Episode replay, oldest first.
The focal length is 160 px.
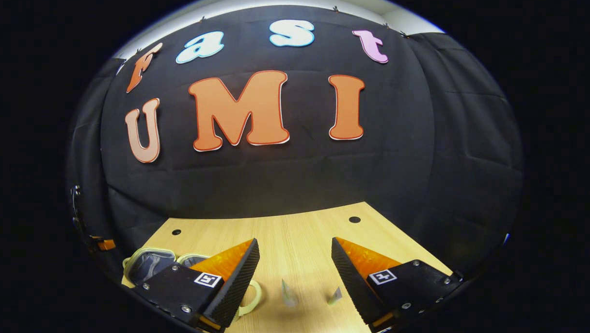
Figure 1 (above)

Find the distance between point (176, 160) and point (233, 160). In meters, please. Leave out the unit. 0.250
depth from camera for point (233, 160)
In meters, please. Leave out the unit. 0.536
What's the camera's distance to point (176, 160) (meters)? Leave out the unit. 0.491
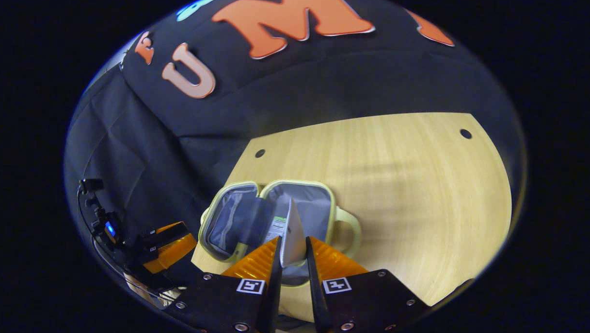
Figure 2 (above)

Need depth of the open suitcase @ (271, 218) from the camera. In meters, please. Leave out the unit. 0.407
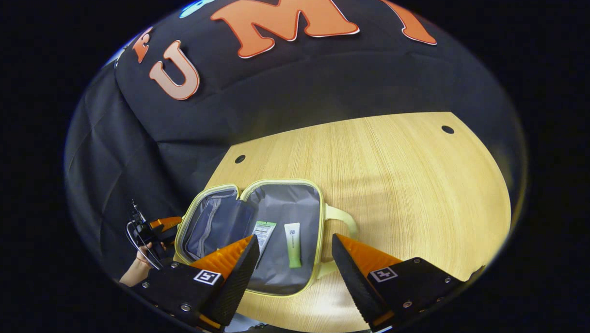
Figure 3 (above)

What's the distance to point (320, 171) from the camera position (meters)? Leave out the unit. 0.437
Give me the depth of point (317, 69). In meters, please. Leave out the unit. 0.382
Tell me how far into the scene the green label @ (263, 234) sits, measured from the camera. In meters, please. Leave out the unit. 0.320
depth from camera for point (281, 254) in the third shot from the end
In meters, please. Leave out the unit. 0.433
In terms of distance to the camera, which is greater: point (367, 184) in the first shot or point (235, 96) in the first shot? point (367, 184) in the first shot
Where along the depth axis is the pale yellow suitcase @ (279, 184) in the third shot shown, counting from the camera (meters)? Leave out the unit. 0.369
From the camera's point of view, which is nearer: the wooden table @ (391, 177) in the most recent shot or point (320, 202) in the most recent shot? point (320, 202) in the most recent shot
